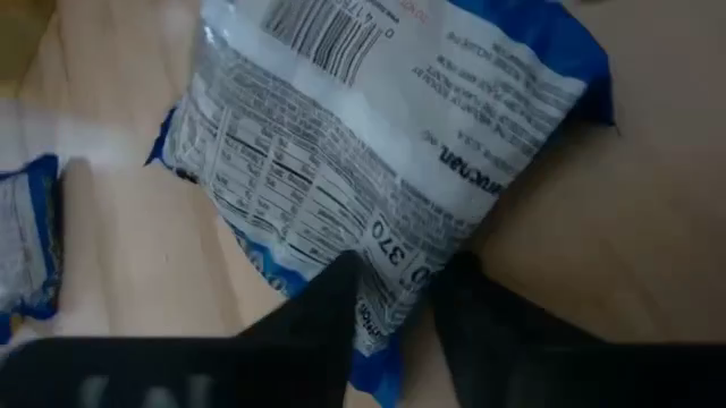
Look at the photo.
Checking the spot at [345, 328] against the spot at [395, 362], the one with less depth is the spot at [345, 328].
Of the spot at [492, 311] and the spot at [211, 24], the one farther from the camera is the spot at [211, 24].
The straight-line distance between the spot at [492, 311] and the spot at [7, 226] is 38.6 centimetres.
